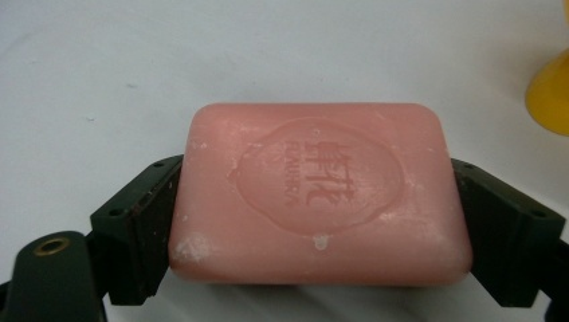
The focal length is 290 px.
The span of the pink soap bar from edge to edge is 1.8 inches.
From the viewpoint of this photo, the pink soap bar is 2.7 inches away.
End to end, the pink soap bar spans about 2.7 inches.
